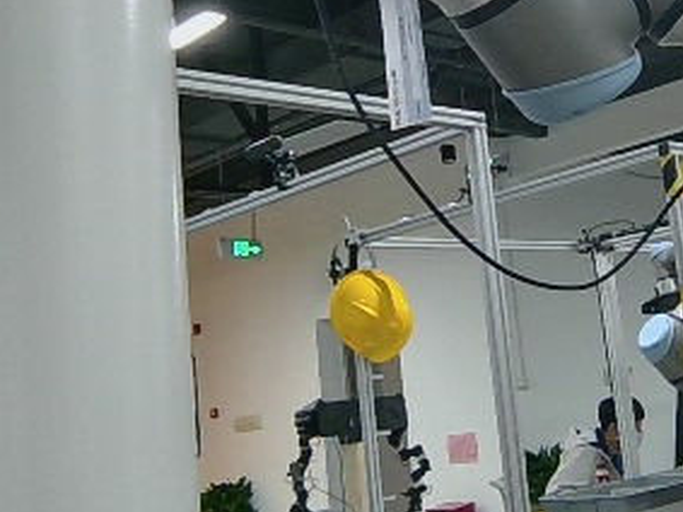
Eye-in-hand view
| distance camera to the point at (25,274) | 619 millimeters |
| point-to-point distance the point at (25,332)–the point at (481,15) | 468 millimeters |
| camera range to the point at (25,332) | 617 millimeters |
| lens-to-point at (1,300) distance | 621 millimeters |
